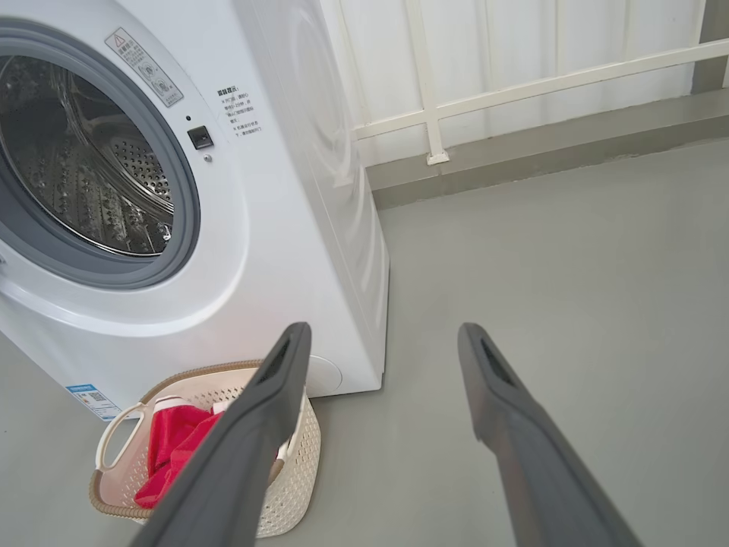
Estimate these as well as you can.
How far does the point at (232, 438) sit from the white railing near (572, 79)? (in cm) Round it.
It's about 136 cm.
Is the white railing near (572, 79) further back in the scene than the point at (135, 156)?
Yes
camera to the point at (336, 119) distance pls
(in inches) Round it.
It's 25 in away.
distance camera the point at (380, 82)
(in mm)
1160 mm, roughly.
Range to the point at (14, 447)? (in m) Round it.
That's 0.80 m.
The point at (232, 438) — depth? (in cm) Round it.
Around 7 cm.
